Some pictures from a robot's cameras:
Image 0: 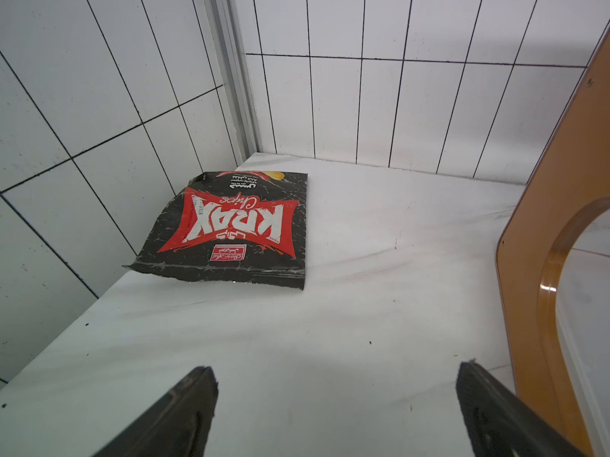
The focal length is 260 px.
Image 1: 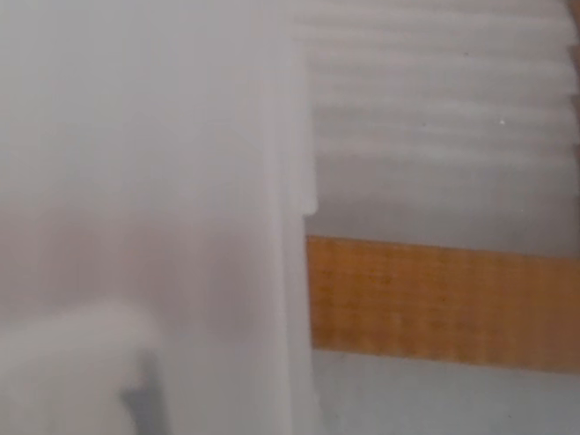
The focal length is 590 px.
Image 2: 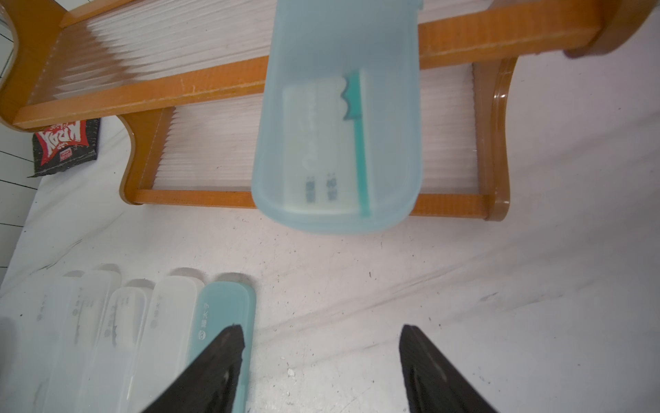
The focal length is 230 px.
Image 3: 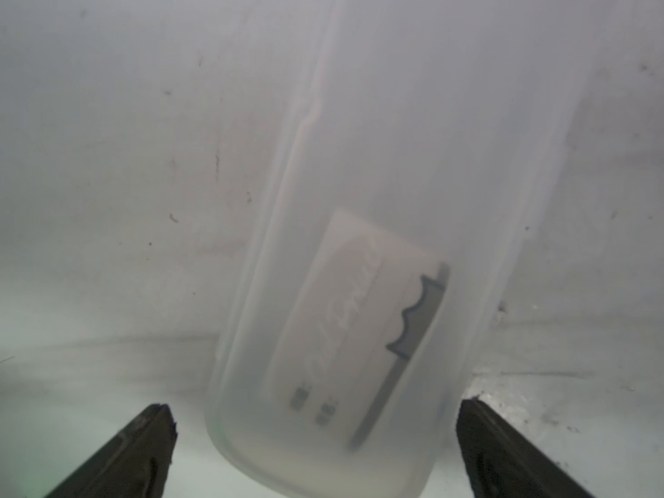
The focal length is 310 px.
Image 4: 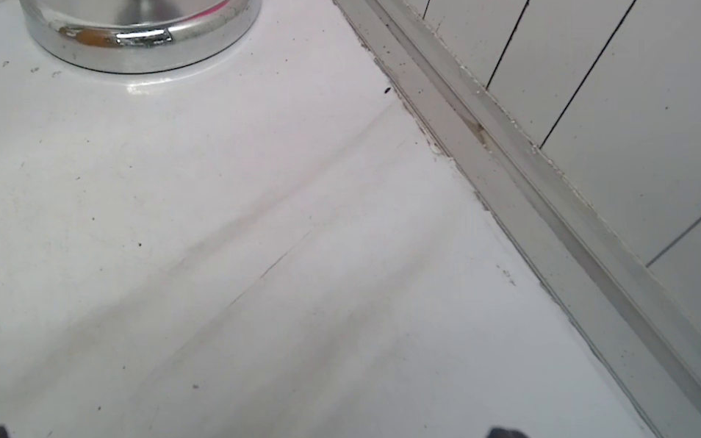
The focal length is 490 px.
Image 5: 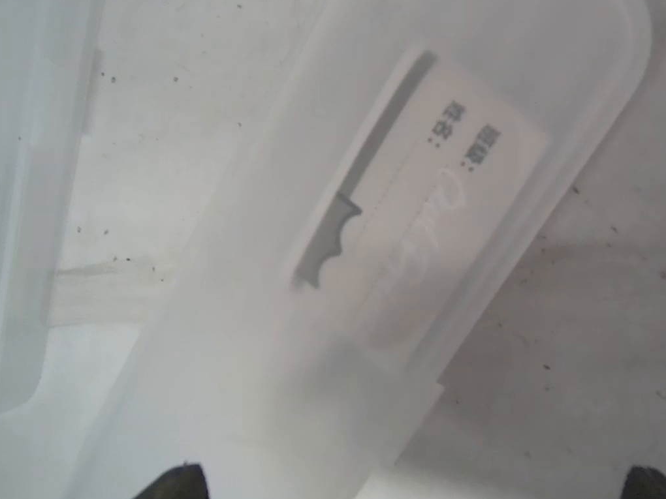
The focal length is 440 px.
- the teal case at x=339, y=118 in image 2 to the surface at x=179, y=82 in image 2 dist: 0.14 m
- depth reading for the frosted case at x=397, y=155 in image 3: 0.10 m
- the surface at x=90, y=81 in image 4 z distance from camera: 0.24 m
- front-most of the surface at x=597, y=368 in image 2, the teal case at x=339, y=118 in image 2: the teal case at x=339, y=118 in image 2
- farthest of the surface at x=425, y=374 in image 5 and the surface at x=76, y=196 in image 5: the surface at x=76, y=196 in image 5
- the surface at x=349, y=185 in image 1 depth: 0.14 m
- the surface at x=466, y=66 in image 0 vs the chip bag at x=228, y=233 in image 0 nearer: the chip bag at x=228, y=233 in image 0
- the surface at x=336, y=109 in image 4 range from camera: 0.27 m
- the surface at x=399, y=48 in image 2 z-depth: 0.11 m
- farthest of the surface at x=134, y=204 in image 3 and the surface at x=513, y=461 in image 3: the surface at x=134, y=204 in image 3
